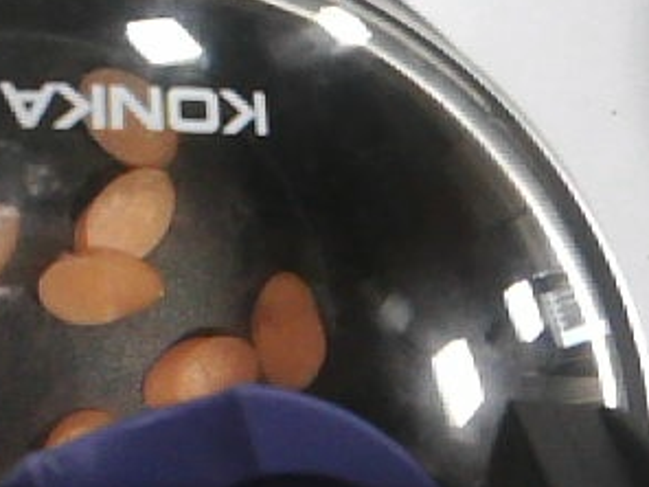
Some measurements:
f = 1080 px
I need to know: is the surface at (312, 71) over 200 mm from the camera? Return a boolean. False
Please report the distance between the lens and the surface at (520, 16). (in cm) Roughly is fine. Approximately 27 cm.
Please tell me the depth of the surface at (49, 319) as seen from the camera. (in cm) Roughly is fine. Around 23 cm.
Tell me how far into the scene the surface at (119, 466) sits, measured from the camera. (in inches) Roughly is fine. Its depth is about 4 in.
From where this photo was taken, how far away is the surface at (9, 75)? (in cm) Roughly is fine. Looks like 18 cm.
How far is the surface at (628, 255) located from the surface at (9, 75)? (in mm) My estimate is 174 mm.
